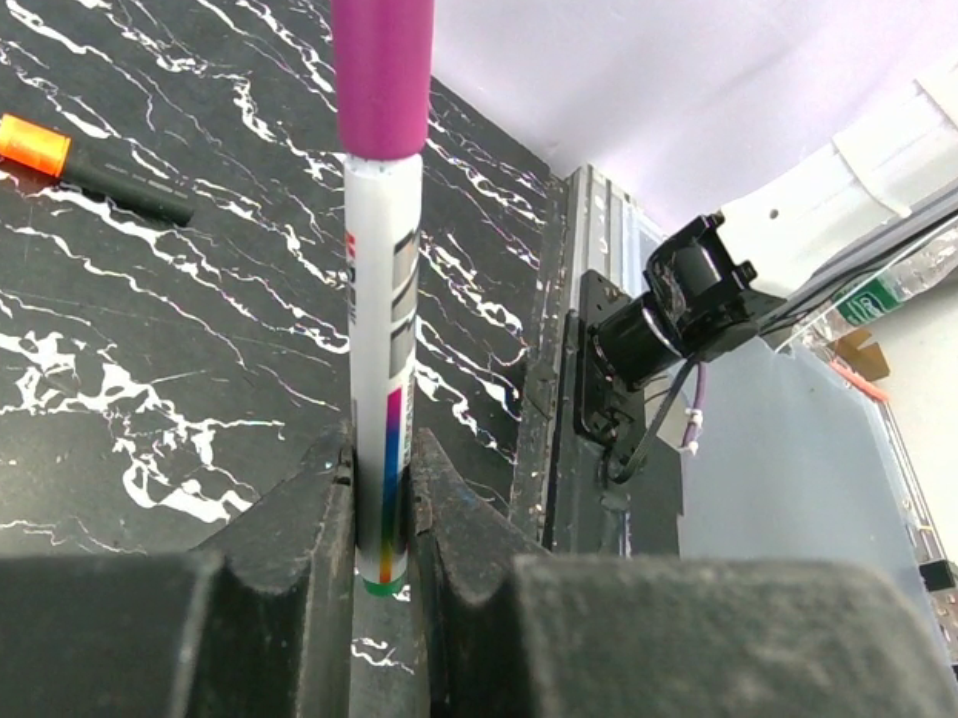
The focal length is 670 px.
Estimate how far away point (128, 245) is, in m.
0.367
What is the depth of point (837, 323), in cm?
84.5
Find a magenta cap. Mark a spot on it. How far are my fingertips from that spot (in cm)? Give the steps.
Where the fingertips would meet: pixel (381, 434), depth: about 14.9 cm
Magenta cap: pixel (383, 11), depth: about 7.0 cm
Forward = object depth - fingertip depth = 7.0 - 14.9 = -7.9 cm
Right of the fingertips: about 0.1 cm
Down from the fingertips: about -5.4 cm
Total distance = sqrt(forward^2 + right^2 + down^2) = sqrt((-7.9)^2 + 0.1^2 + (-5.4)^2) = 9.6 cm
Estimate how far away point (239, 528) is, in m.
0.087
